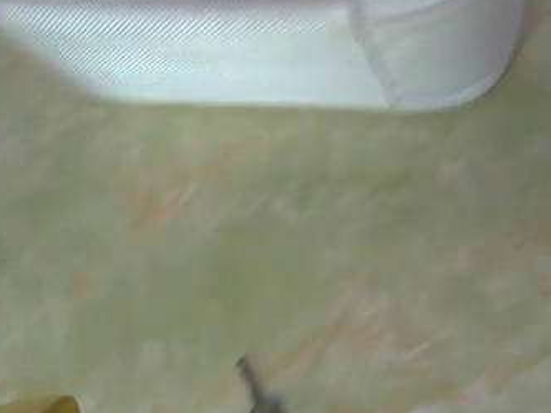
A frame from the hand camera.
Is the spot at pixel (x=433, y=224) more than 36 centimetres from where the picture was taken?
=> Nope.
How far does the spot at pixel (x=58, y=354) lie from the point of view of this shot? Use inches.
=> 12.7 inches.
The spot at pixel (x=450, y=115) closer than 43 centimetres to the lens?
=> Yep.
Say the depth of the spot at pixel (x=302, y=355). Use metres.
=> 0.279 metres.
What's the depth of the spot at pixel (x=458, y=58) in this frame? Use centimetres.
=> 24.4 centimetres.
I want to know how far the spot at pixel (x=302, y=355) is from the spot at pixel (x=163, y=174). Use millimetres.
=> 115 millimetres.
